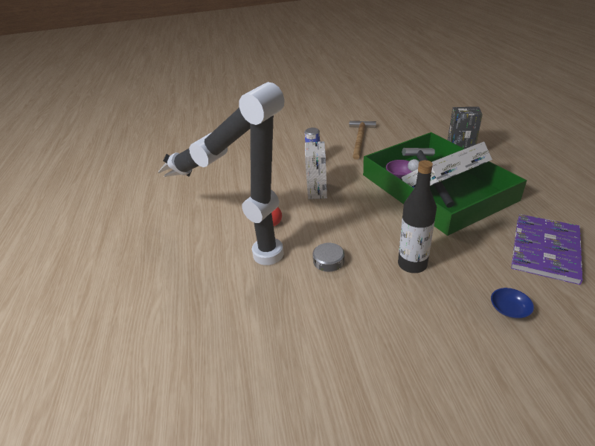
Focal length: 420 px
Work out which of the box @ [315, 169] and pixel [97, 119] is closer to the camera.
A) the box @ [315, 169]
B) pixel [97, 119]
A
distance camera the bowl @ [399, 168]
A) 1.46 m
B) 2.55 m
A
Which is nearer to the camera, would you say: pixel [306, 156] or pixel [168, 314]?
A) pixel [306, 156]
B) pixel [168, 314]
B
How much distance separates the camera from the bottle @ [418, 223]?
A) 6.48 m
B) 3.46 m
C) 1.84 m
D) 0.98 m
D
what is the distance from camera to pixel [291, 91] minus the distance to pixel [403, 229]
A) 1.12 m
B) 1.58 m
A
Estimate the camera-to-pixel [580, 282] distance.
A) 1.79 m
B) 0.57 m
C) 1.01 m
C
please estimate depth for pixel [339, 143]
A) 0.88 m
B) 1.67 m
B
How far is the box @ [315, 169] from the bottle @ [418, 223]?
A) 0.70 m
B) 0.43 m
B
